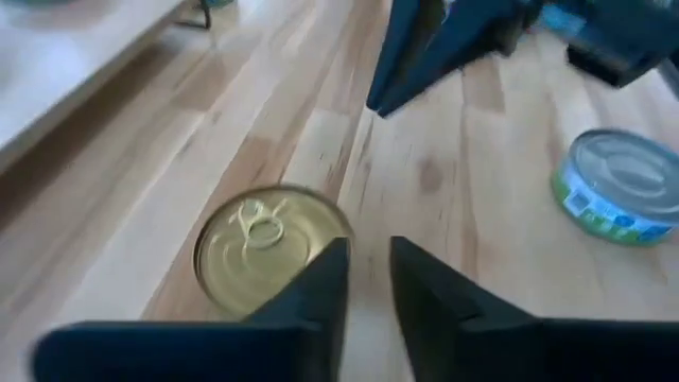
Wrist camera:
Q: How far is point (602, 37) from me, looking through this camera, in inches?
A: 5
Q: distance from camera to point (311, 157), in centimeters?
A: 27
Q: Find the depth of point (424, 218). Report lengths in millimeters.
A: 240
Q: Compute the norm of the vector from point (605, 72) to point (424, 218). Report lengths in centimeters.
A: 13
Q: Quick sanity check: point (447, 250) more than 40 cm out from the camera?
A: Nope
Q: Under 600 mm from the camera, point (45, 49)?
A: Yep
